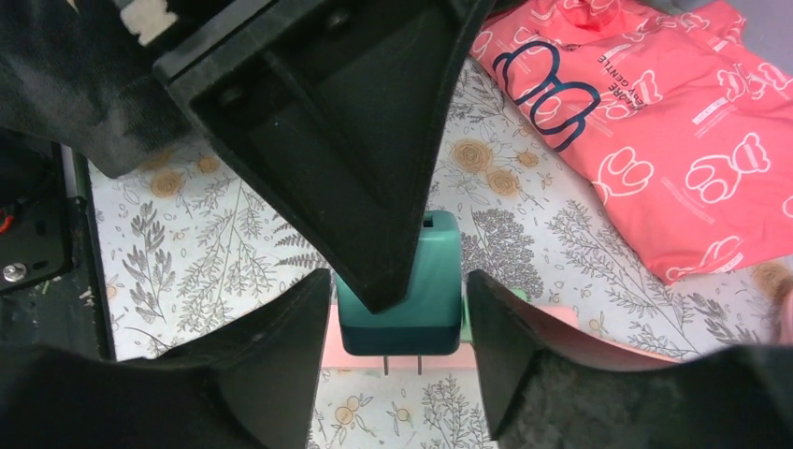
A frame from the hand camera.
Operator: How far left or right should I steer the arm to line up with the turquoise plug @ 414,329? [m]
Robot: 0.005 m right to line up with the turquoise plug @ 414,329.
